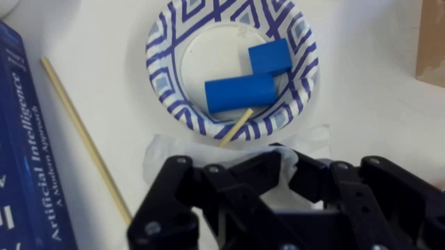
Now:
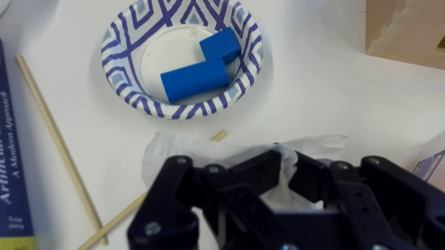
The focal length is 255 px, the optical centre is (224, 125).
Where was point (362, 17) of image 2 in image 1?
[415, 32]
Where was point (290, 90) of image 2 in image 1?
[337, 114]
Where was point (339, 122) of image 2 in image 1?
[384, 151]
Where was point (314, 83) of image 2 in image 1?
[362, 107]
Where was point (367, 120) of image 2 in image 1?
[411, 150]
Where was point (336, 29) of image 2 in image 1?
[388, 45]
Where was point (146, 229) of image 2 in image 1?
on the gripper
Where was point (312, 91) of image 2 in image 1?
[359, 116]
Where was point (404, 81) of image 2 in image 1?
out of view
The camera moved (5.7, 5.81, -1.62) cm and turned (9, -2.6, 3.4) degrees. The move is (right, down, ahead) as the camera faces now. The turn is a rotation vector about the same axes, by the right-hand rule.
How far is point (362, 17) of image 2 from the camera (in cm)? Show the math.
In image 1: (415, 32)
Lens distortion: small
With the camera's turn undone = (415, 32) rotated by (-9, 2.6, -3.4) degrees = (419, 62)
Disparity in x = 419 - 362 = 57 px
Pixels from centre = 419 - 224 = 195 px
Depth = (focal length * move right - pixels from centre * move ahead) / disparity = (255 * 5.7 - 195 * (-1.62)) / 57 = (1453.5 - (-315.9)) / 57 = 1769.4 / 57 = 31.0 cm
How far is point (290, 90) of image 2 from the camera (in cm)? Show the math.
In image 1: (337, 114)
Lens distortion: small
With the camera's turn undone = (337, 114) rotated by (-9, 2.6, -3.4) degrees = (352, 147)
Disparity in x = 352 - 290 = 62 px
Pixels from centre = 352 - 224 = 128 px
Depth = (focal length * move right - pixels from centre * move ahead) / disparity = (255 * 5.7 - 128 * (-1.62)) / 62 = (1453.5 - (-207.36)) / 62 = 1660.86 / 62 = 26.8 cm
